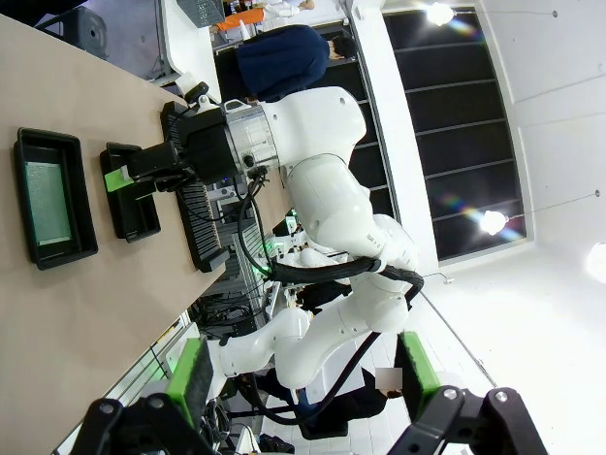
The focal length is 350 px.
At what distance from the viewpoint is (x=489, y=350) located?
3.496 m

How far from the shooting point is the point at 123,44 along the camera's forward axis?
2268 mm

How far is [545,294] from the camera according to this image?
400.2 centimetres

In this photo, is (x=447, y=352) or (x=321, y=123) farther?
(x=447, y=352)

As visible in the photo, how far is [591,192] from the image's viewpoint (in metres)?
3.770

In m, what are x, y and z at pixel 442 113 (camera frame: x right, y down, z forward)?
(2.403, -1.960, 5.503)

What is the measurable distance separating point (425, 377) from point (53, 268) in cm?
49.6

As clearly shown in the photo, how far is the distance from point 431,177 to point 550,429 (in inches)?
174.87

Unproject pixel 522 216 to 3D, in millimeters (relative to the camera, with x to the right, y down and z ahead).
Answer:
(4103, -212, 5679)

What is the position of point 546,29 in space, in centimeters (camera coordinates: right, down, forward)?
(361.0, -295.6, 368.3)

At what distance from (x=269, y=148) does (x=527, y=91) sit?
6028mm

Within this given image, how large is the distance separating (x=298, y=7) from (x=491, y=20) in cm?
344.3

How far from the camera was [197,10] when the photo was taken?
124.3cm

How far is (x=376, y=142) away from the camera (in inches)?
222.67

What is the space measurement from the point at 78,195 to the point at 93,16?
4.306 ft

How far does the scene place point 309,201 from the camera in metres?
0.428

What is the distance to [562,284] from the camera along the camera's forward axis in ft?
13.083

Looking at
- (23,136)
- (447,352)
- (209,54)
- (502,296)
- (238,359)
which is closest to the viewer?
(23,136)

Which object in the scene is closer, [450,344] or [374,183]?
[450,344]

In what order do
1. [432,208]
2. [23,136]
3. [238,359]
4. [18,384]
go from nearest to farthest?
[18,384]
[23,136]
[238,359]
[432,208]

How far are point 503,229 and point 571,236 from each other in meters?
1.481

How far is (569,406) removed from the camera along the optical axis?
220.0 cm
